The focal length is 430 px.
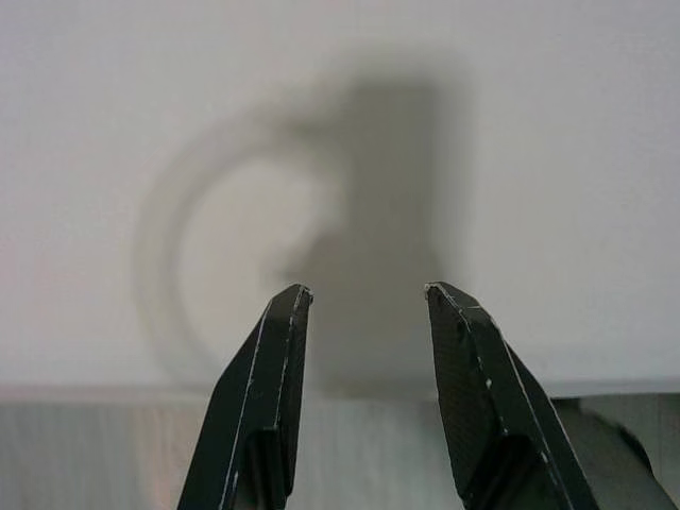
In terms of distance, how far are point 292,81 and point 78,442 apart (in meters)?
0.956

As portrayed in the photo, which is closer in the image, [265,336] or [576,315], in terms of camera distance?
[265,336]

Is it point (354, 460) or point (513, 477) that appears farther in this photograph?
point (354, 460)

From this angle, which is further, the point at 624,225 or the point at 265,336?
the point at 624,225

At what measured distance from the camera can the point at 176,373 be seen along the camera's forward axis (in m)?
0.192

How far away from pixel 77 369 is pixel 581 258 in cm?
22.6

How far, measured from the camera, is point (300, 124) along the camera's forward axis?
17.6 centimetres

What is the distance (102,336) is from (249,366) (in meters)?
0.160

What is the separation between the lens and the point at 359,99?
17.1 centimetres

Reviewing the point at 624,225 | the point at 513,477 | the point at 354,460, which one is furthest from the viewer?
the point at 354,460

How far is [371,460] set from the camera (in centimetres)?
67.9

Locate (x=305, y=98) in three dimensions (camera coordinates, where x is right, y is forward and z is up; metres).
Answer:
(-0.016, 0.175, 0.063)

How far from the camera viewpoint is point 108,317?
20.0cm

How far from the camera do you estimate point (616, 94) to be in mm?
152

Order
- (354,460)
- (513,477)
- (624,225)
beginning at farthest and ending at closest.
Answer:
1. (354,460)
2. (624,225)
3. (513,477)

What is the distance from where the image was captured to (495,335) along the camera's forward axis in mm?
79

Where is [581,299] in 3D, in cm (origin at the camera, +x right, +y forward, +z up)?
(8.8, 15.9, -1.7)

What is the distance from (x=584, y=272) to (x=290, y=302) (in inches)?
4.68

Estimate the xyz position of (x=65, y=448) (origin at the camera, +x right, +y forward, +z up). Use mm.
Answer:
(-558, 860, -390)

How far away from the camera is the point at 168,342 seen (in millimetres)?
192

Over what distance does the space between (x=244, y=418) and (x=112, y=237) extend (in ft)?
0.533

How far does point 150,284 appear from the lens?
0.633 ft

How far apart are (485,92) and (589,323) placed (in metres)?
0.094
